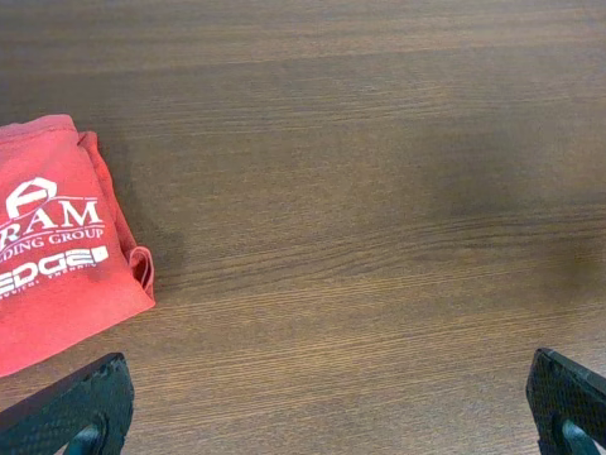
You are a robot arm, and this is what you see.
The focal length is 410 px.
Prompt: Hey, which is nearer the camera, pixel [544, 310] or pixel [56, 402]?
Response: pixel [56, 402]

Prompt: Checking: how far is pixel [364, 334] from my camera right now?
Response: 34.2 centimeters

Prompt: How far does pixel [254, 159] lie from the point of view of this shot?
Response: 42.1 centimeters

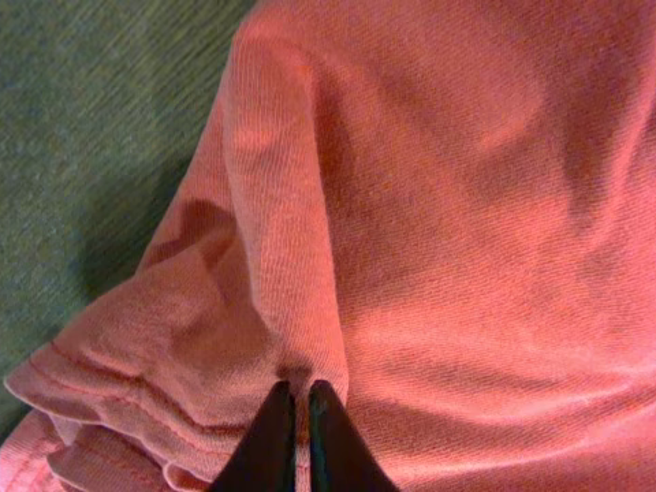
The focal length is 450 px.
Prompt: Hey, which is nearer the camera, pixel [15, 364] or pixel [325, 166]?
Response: pixel [325, 166]

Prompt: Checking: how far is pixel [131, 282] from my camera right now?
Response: 10.7 centimeters

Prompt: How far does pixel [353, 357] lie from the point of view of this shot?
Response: 11.1 centimeters

